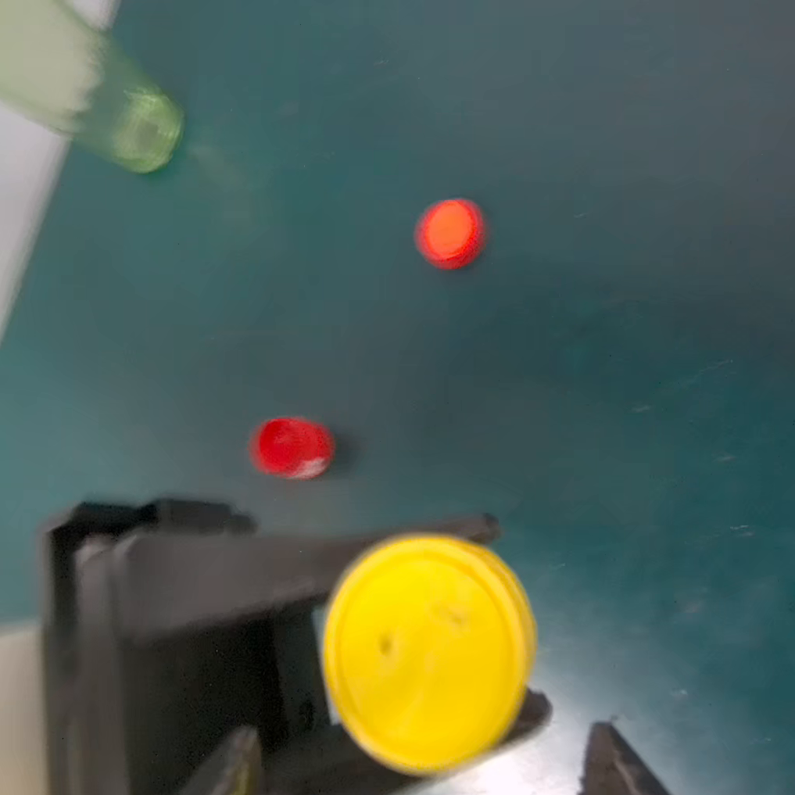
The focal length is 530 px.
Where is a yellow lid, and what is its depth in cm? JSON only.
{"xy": [427, 653], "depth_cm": 8.5}
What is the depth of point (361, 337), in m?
0.333
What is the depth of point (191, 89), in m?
0.423
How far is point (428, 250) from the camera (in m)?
0.319
